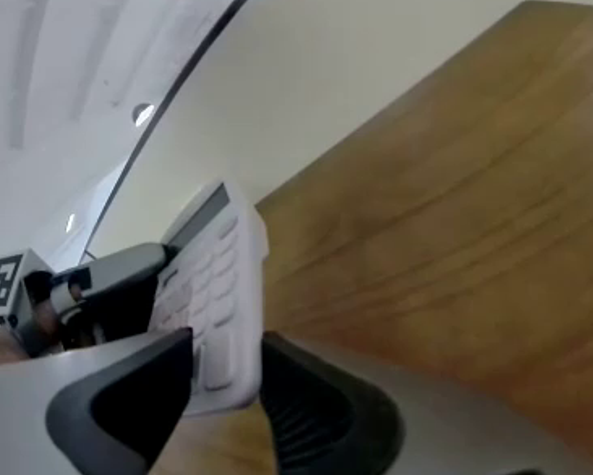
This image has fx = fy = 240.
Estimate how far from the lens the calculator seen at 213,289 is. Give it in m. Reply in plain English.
I'd say 0.118 m.
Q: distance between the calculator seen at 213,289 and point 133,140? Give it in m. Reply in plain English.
Approximately 5.719 m.
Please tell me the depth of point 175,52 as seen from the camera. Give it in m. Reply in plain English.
That's 3.597 m.
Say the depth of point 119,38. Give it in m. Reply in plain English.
2.395 m.
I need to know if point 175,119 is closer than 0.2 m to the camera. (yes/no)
no
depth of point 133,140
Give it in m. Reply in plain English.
Somewhere near 4.205 m.
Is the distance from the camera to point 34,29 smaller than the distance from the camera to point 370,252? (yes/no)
no
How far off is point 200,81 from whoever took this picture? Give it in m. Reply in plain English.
Approximately 0.320 m.
